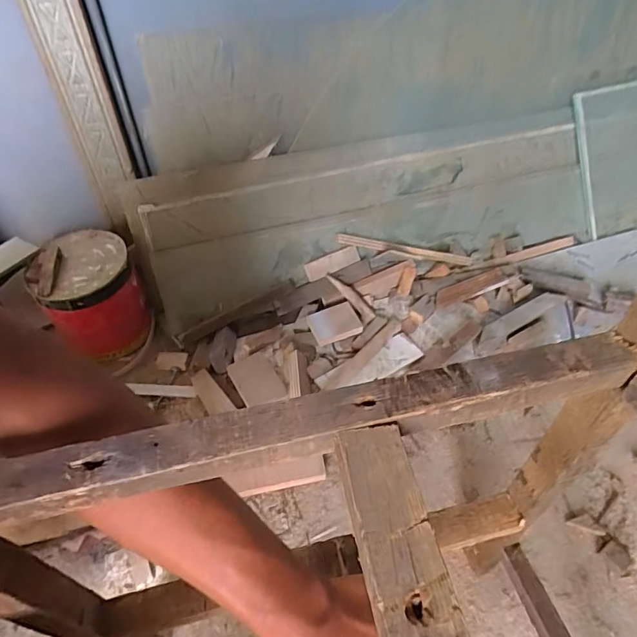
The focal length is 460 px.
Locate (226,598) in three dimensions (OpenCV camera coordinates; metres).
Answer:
(-0.057, 0.173, 0.285)

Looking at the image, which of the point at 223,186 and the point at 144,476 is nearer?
the point at 144,476

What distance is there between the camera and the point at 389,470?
204 mm

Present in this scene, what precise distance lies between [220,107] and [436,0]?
1.269 feet

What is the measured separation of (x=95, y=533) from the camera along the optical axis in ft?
1.875

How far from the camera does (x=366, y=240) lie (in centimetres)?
82.9

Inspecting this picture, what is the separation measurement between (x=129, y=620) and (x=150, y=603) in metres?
0.018

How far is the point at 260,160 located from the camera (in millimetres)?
790

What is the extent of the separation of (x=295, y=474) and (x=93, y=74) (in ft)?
2.071

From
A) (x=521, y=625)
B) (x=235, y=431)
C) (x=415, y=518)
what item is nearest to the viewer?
(x=415, y=518)

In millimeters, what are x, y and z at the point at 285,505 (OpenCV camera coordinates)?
(-42, 244, 601)

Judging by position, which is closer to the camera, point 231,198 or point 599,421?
point 599,421

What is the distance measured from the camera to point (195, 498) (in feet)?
0.932

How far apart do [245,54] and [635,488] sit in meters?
0.800

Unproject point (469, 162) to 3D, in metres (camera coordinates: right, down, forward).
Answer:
(0.291, -0.301, 0.891)

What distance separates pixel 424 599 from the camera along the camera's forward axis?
17.2cm

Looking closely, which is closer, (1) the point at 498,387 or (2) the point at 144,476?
(2) the point at 144,476

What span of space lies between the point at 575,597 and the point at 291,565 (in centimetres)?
40.7

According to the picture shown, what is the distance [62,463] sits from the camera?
20.6cm

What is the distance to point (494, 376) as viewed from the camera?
0.773 ft

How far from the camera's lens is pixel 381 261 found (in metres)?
0.833

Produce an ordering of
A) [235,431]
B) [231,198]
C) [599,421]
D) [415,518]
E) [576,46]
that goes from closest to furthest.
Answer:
1. [415,518]
2. [235,431]
3. [599,421]
4. [231,198]
5. [576,46]

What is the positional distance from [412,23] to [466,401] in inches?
29.81
